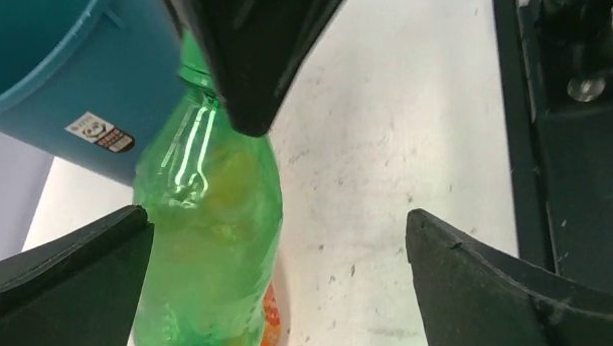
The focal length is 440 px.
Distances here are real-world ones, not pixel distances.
What's the straight distance from the spot at pixel column 123, row 241 over to the spot at pixel column 130, row 134? Use a full sentence.
=> The spot at pixel column 130, row 134 lies at a distance from the spot at pixel column 123, row 241 of about 341 mm.
nearer the camera? the spot at pixel column 42, row 338 or the spot at pixel column 245, row 243
Use a full sentence.
=> Comparing the spot at pixel column 42, row 338 and the spot at pixel column 245, row 243, the smaller distance from the camera belongs to the spot at pixel column 42, row 338.
Pick the nearer of the spot at pixel column 123, row 241 and the spot at pixel column 130, row 134. Use a full sentence.
=> Comparing how far the spot at pixel column 123, row 241 and the spot at pixel column 130, row 134 are from the camera, the nearer is the spot at pixel column 123, row 241.
distance camera the spot at pixel column 12, row 55
Use a full sentence.
=> The distance from the camera to the spot at pixel column 12, row 55 is 493 mm.
what is distance of the spot at pixel column 373, row 331 to the camera
Use a full sentence.
=> In camera coordinates, the spot at pixel column 373, row 331 has a depth of 426 mm.
Where along the depth axis is the spot at pixel column 203, row 191, counting from the camera? Use a full sentence.
=> The distance between the lens and the spot at pixel column 203, row 191 is 143 mm.
How far apart are the spot at pixel column 12, row 55 and the spot at pixel column 245, row 243 in real space, point to point? Use a full sentence.
=> The estimated distance from the spot at pixel column 245, row 243 to the spot at pixel column 12, row 55 is 496 mm.
